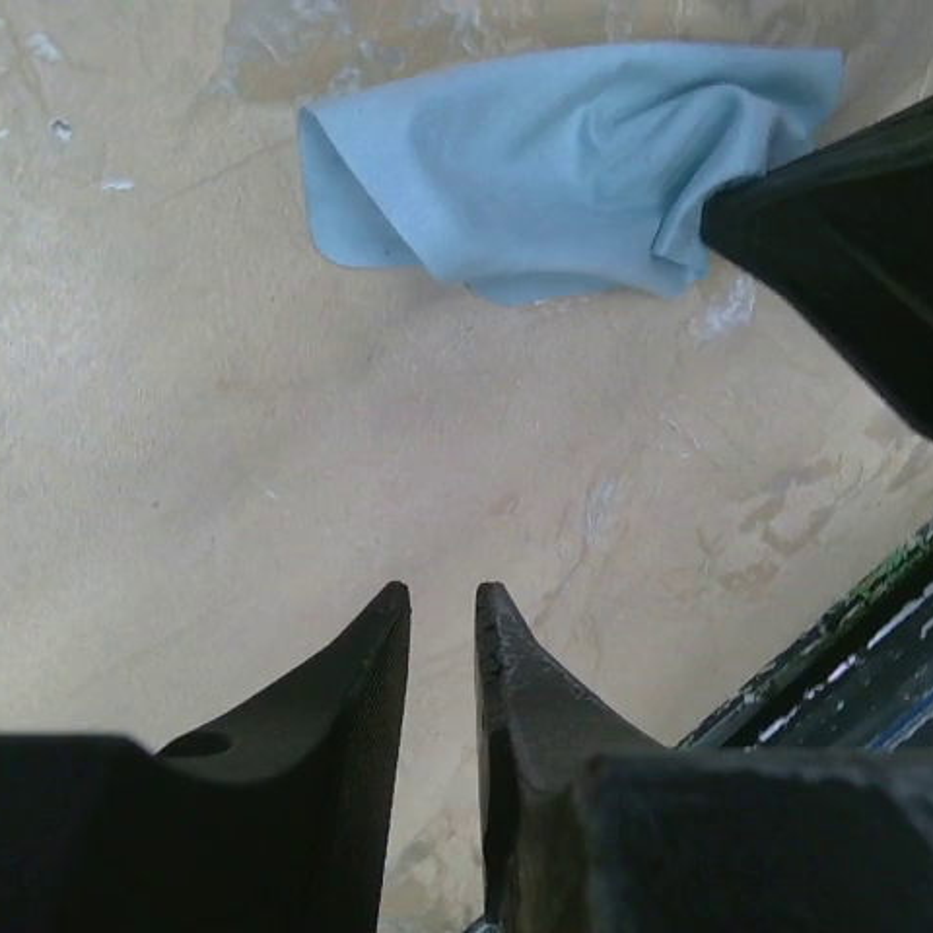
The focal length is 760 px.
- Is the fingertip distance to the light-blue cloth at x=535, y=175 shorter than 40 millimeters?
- No.
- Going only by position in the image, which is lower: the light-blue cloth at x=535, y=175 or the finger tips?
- The finger tips.
